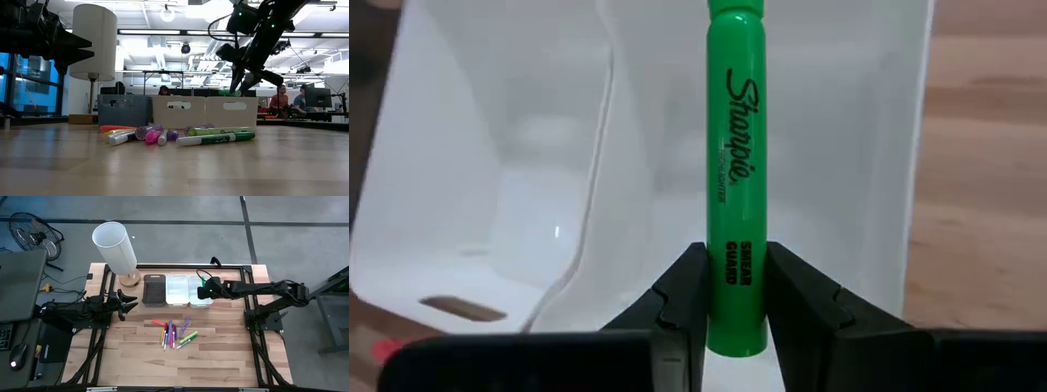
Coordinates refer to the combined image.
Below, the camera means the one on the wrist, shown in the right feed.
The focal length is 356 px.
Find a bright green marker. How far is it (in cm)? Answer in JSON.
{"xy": [736, 141], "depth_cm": 9.9}
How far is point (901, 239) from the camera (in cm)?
17.1
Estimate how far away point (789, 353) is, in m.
0.079
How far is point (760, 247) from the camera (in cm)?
10.0
